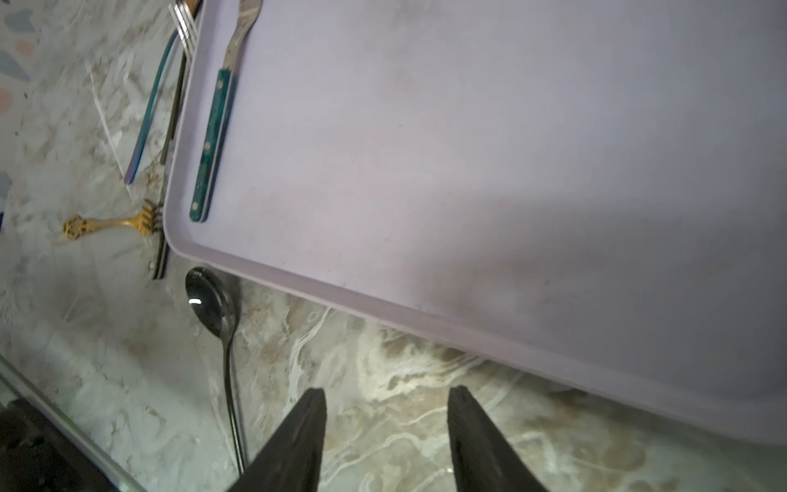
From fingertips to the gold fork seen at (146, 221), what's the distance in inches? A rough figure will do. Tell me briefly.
The gold fork seen at (146, 221) is 11 inches away.
